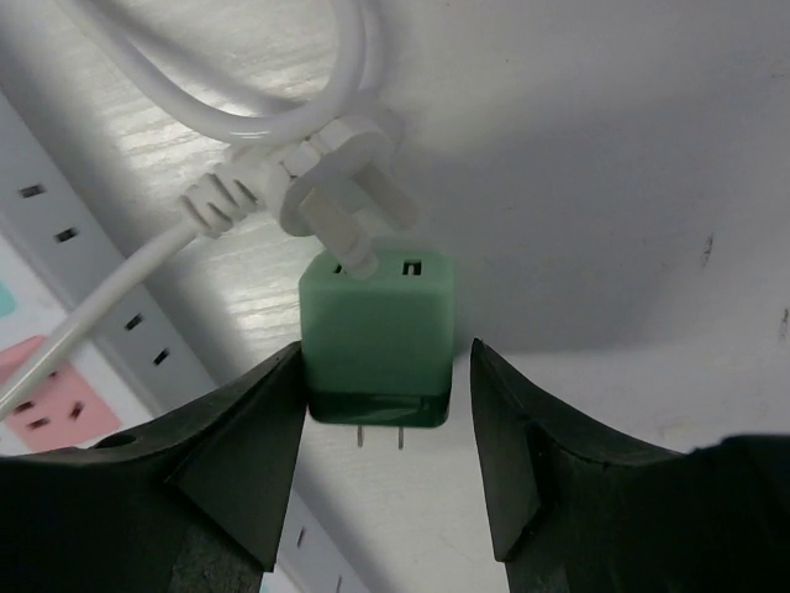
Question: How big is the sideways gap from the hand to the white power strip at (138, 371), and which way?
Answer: 0.069 meters to the left.

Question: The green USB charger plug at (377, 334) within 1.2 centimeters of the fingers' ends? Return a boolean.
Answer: False

